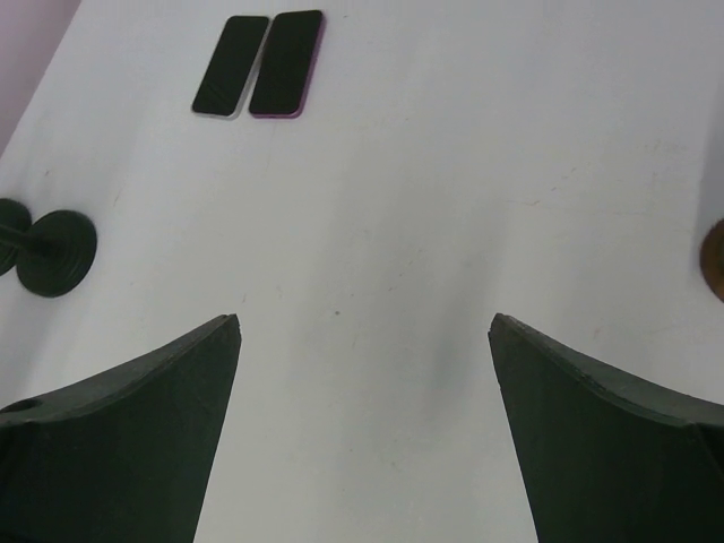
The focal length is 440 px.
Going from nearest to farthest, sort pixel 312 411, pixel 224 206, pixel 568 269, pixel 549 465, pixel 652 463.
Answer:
pixel 652 463
pixel 549 465
pixel 568 269
pixel 312 411
pixel 224 206

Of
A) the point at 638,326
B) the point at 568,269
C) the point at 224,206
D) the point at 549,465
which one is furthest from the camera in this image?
the point at 224,206

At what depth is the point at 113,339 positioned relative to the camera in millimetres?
495

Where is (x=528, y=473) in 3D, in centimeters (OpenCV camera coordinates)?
(4.3, 5.3, 11.6)

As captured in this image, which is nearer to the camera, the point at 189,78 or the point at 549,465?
the point at 549,465

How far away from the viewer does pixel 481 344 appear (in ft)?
1.26

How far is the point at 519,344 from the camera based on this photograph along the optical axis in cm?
12.3

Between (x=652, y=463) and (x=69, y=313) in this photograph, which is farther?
(x=69, y=313)

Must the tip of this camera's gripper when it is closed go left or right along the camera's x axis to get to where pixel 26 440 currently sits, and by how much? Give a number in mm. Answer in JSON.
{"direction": "left", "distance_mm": 44}

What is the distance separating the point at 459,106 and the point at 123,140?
1.420ft

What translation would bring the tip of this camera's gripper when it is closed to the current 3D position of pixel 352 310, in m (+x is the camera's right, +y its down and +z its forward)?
(-0.013, 0.018, 0.277)

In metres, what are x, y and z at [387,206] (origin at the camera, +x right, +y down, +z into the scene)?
(0.021, -0.068, 0.446)

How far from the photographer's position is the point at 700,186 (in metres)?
0.37

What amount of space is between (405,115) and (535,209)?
171mm

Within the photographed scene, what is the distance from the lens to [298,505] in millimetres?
391

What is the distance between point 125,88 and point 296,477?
0.56 m

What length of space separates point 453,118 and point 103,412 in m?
0.44

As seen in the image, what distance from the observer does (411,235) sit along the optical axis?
1.413ft

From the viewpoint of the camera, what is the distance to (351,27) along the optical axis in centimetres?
52.3

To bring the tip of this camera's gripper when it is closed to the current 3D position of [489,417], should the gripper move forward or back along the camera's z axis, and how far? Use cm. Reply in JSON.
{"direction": "forward", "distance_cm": 21.8}

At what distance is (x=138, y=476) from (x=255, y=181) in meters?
0.45

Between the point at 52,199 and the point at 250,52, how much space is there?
32.9 centimetres

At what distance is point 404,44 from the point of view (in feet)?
1.63

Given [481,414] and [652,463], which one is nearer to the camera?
[652,463]

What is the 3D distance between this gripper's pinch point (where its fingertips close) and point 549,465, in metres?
0.07

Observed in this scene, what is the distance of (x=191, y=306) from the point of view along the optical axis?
0.48 m

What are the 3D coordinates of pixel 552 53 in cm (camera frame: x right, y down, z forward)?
(18.8, -22.3, 44.3)
